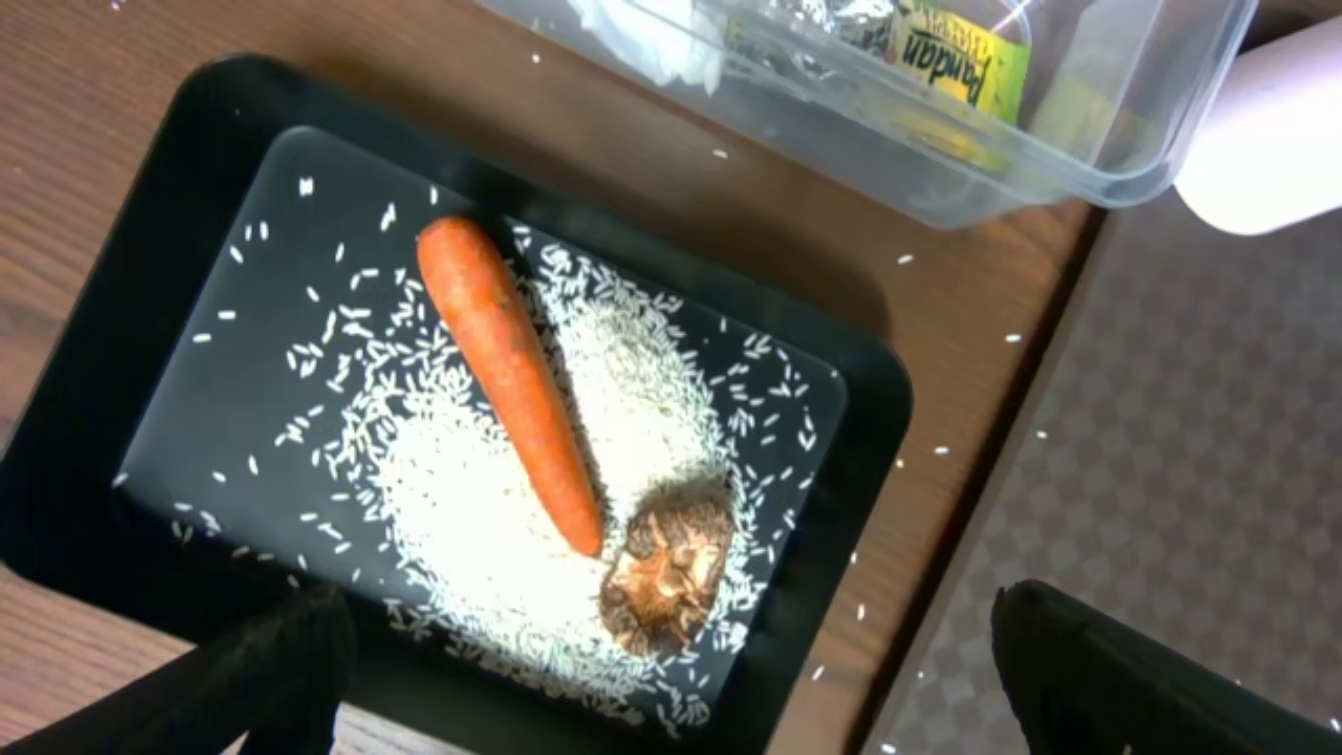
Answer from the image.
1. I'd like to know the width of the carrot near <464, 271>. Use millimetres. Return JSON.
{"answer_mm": 23}
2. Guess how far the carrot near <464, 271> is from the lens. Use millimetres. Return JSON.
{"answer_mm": 238}
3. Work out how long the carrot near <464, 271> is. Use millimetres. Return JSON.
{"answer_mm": 134}
